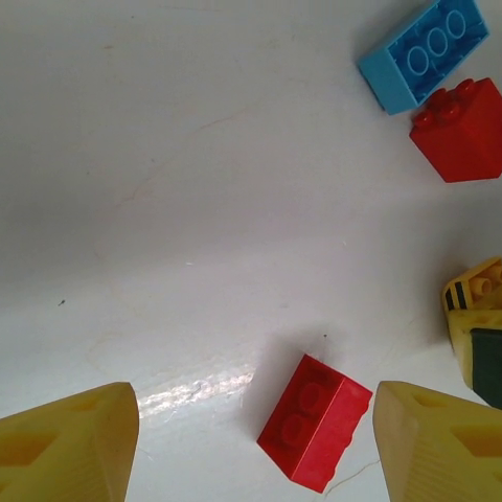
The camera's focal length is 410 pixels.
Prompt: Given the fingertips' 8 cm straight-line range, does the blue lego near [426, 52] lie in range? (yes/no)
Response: no

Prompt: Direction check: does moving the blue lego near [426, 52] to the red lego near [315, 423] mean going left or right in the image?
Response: left

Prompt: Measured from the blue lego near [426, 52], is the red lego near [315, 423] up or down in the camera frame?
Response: down

